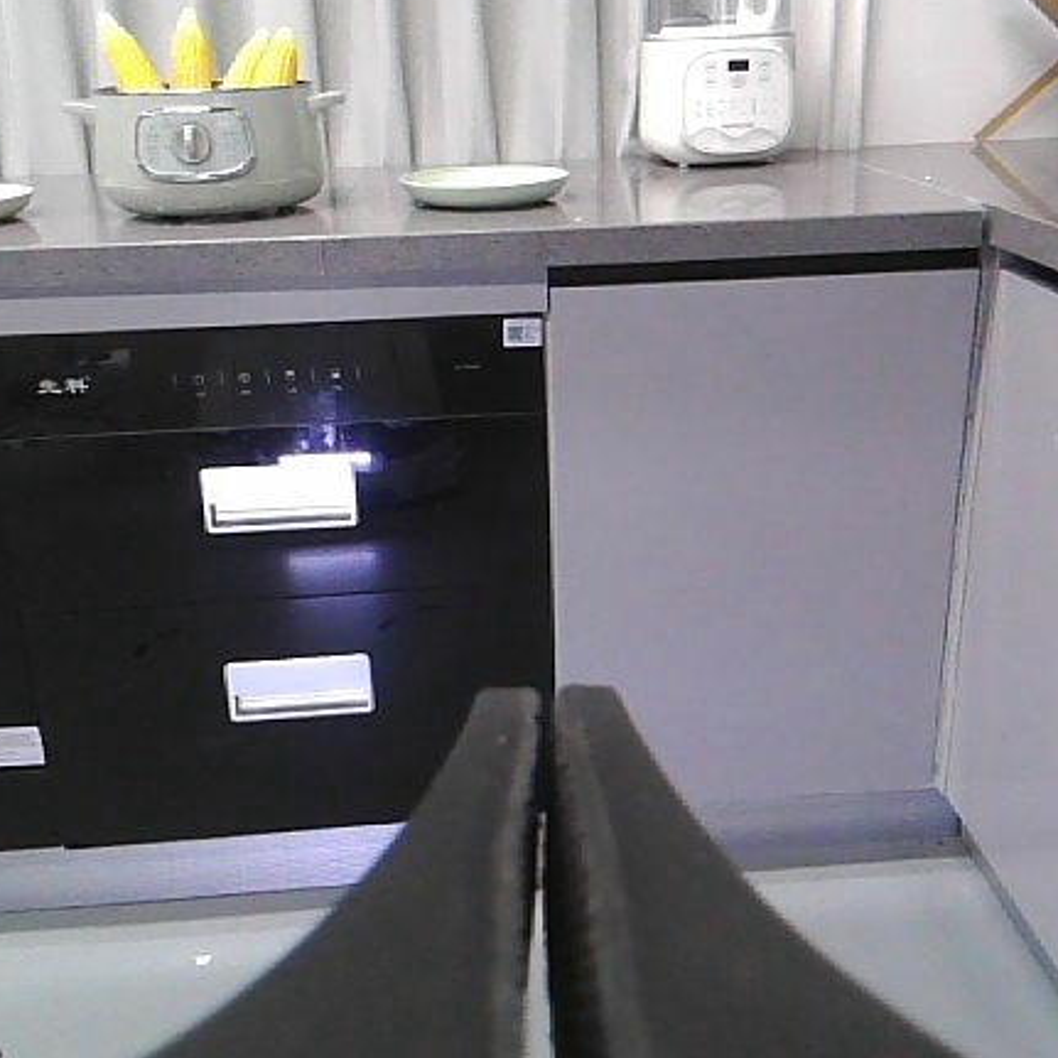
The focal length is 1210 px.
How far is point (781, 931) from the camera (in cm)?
7.5
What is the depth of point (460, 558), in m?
1.36
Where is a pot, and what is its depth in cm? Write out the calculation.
Position in the image: (175, 153)
Edge pixels: (95, 153), (321, 148)
Size in the image = sqrt((321 - 95)**2 + (153 - 148)**2) = 226 px
True size ~ 23.8 cm
Depth = focal length * true size / size in the image = 1210 * 23.8 / 226 = 127.4 cm
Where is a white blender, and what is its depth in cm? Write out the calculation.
Position in the image: (715, 57)
Edge pixels: (641, 42), (794, 42)
Size in the image = 794 - 641 = 153 px
True size ~ 20.3 cm
Depth = focal length * true size / size in the image = 1210 * 20.3 / 153 = 160.5 cm
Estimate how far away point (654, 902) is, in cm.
8.2
